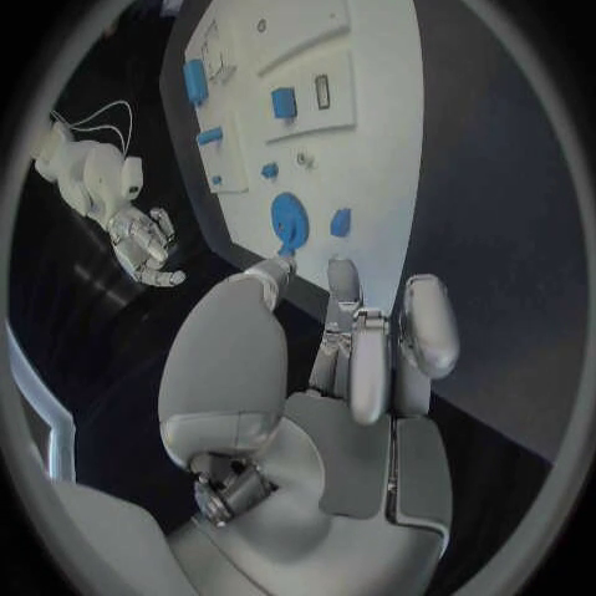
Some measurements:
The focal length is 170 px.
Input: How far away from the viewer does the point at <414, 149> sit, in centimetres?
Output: 8.6 centimetres
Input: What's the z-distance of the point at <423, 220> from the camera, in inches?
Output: 4.3 inches
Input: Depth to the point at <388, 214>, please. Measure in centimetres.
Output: 12.8 centimetres
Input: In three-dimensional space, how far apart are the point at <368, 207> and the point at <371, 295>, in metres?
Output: 0.084 metres
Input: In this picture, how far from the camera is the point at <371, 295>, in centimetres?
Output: 18.7 centimetres
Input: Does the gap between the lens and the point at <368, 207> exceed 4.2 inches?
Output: yep
